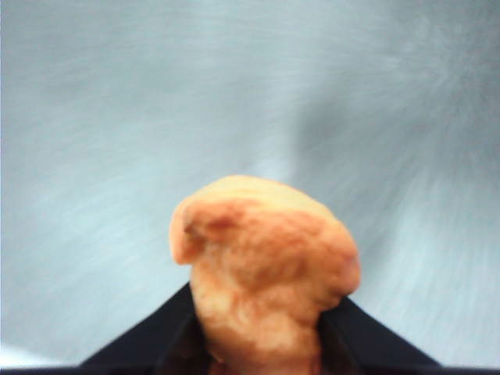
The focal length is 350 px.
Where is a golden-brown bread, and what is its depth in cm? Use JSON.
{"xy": [266, 273], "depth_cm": 7.9}
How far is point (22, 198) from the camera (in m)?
0.217
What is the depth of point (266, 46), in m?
0.175
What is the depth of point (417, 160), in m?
0.170
